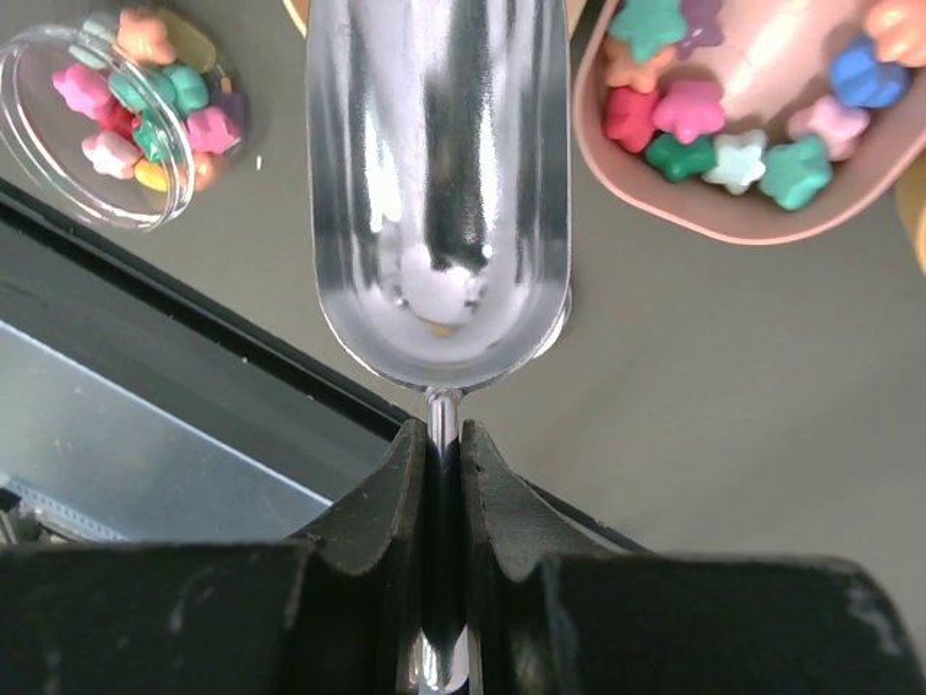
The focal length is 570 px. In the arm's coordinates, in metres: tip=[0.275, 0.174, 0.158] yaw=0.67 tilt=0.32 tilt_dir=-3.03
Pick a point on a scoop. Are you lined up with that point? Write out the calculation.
Scoop: pixel (439, 100)
Spot straight below the gripper: (540, 195)
Error right in the image ≈ -0.002 m
Error up in the image ≈ 0.083 m
Image right, in the arm's axes = (cos(yaw), sin(yaw)) = (cos(0.67), sin(0.67)) = (0.784, 0.621)
Image up, in the arm's axes = (-sin(yaw), cos(yaw)) = (-0.621, 0.784)
Move = error right × image right + error up × image up = -0.002 × (0.784, 0.621) + 0.083 × (-0.621, 0.784) = (-0.053, 0.064) m
New position = tip + move = (0.275, 0.174) + (-0.053, 0.064) = (0.222, 0.238) m
Distance to move = √((-0.053)² + 0.064²) = 0.083 m
Lined up (within 0.02 m)? 0.083 ≥ 0.02, so no
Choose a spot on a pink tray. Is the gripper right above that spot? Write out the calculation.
Pink tray: pixel (783, 44)
Spot straight below the gripper: (540, 195)
Error right in the image ≈ 0.076 m
Error up in the image ≈ 0.073 m
Image right, in the arm's axes = (cos(yaw), sin(yaw)) = (cos(0.67), sin(0.67)) = (0.784, 0.621)
Image up, in the arm's axes = (-sin(yaw), cos(yaw)) = (-0.621, 0.784)
Move = error right × image right + error up × image up = 0.076 × (0.784, 0.621) + 0.073 × (-0.621, 0.784) = (0.014, 0.104) m
New position = tip + move = (0.275, 0.174) + (0.014, 0.104) = (0.289, 0.278) m
Distance to move = √(0.014² + 0.104²) = 0.105 m
Lined up (within 0.02 m)? 0.105 ≥ 0.02, so no
